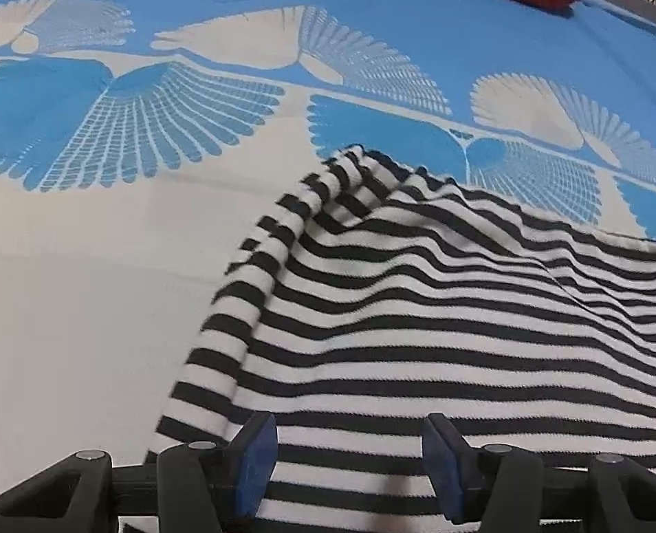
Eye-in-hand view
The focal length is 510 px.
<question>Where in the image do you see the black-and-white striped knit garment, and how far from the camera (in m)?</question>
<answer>x=509, y=335, 0.228 m</answer>
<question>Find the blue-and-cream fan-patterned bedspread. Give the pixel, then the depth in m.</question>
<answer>x=21, y=280, 0.261 m</answer>
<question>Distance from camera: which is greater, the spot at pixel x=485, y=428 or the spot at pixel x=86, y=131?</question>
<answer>spot at pixel x=86, y=131</answer>
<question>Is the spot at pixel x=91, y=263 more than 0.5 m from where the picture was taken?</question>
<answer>No.</answer>
